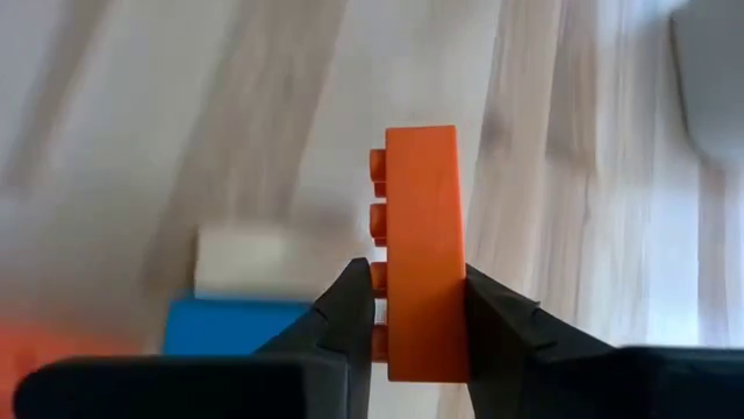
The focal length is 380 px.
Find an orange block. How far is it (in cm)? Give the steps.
Position in the image: (416, 221)
Edges: (409, 128), (426, 381)
Apparent span = √((426 - 409)² + (381 - 128)²) = 254 px
Physical span ≈ 6.3 cm
Distance from the camera = focal length × physical span / apparent span = 380 × 6.3 / 254 = 9.4 cm
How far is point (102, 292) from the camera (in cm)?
13.6
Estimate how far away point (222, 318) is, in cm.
13.5
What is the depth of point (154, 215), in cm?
14.6
